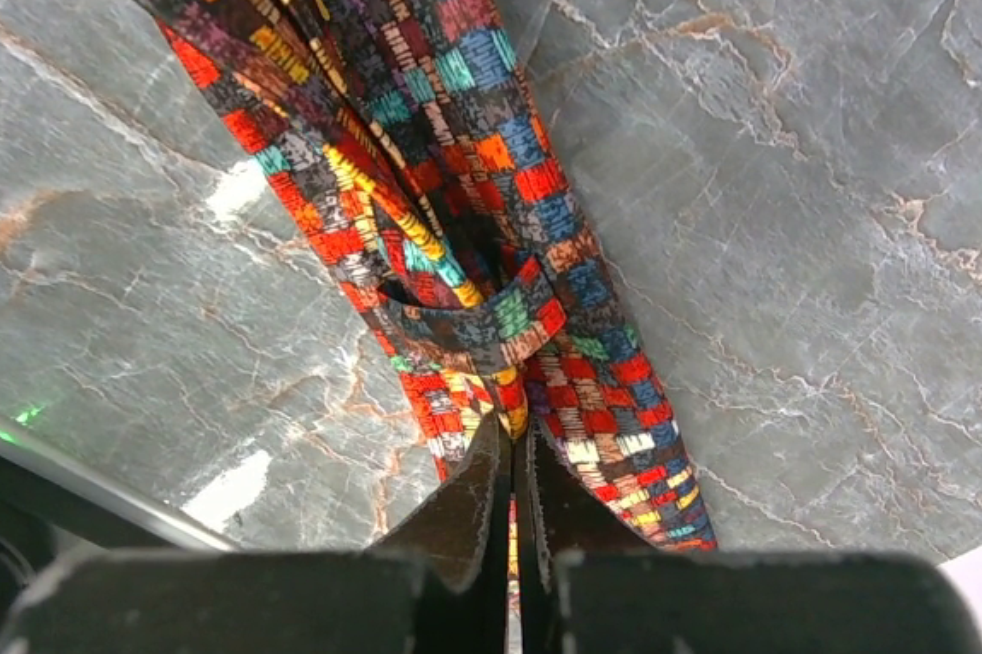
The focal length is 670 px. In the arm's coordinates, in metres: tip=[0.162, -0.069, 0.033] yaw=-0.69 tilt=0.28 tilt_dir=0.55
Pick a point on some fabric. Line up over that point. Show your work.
Fabric: at (347, 50)
Going straight down, the gripper lands at: (507, 368)
Offset right in the image ≈ -0.028 m
Offset up in the image ≈ 0.077 m
Image right, in the arm's axes = (cos(yaw), sin(yaw)) = (cos(-0.69), sin(-0.69)) = (0.771, -0.637)
Image up, in the arm's axes = (-sin(yaw), cos(yaw)) = (0.637, 0.771)
Move = offset right · image right + offset up · image up = -0.028 · (0.771, -0.637) + 0.077 · (0.637, 0.771) = (0.027, 0.077) m
Goal = tip + move = (0.162, -0.069) + (0.027, 0.077) = (0.189, 0.008) m
Distance to move = √(0.027² + 0.077²) = 0.082 m
Already lined up (within 0.02 m)? 0.082 ≥ 0.02, so no
